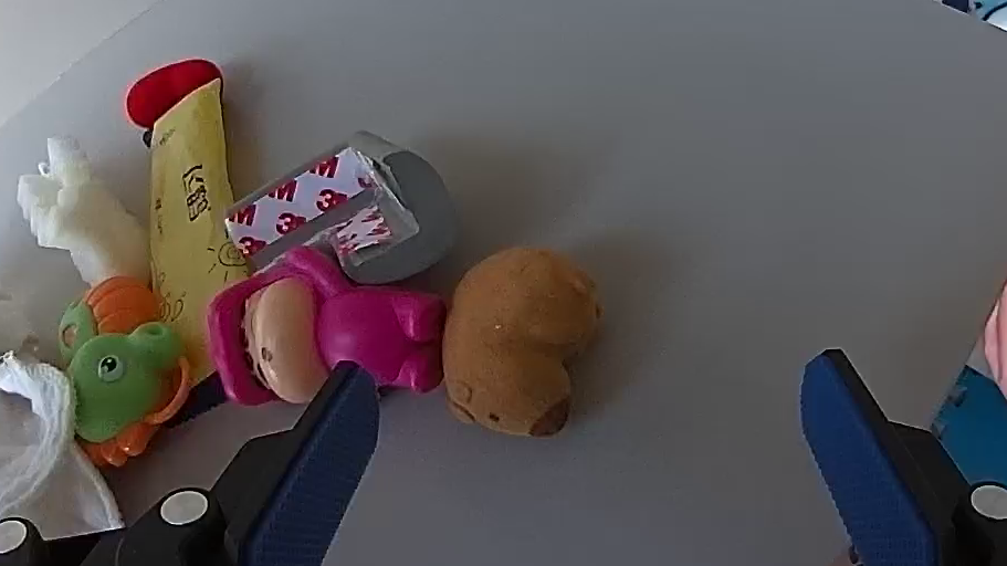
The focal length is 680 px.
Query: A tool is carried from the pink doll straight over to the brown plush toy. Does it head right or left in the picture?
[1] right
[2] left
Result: [1]
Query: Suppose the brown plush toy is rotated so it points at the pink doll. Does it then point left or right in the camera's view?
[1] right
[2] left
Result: [2]
